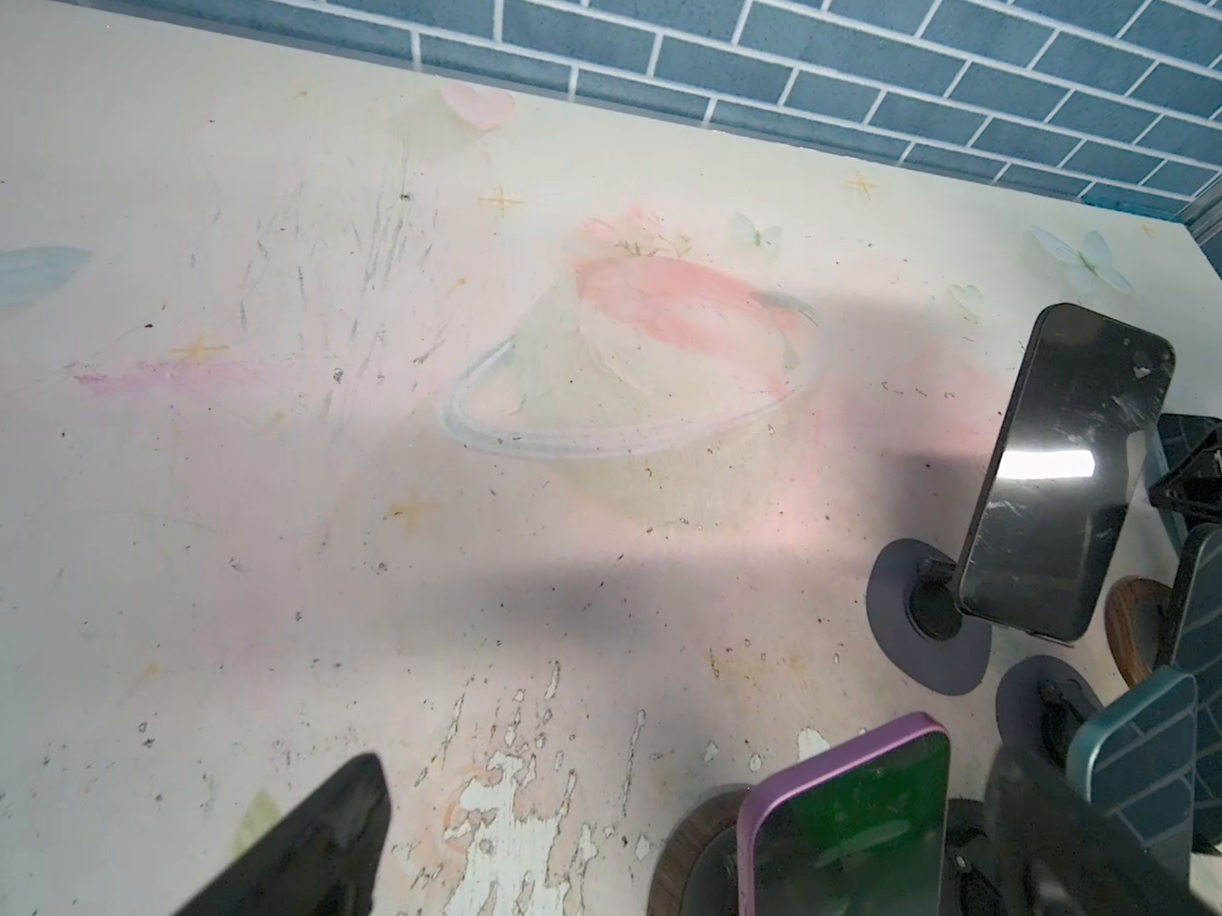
[request] Could you estimate how far the purple-cased phone at (914, 726) is from the camera?
A: 17.9 cm
B: 30.3 cm
[reply] A
[request] Depth of the black phone at (1099, 369) from the viewer?
A: 14.7 cm
B: 29.1 cm
C: 20.7 cm
D: 41.0 cm
[reply] B
[request] narrower than 3 cm, the black phone at (1099, 369)?
A: Yes
B: No
[reply] B
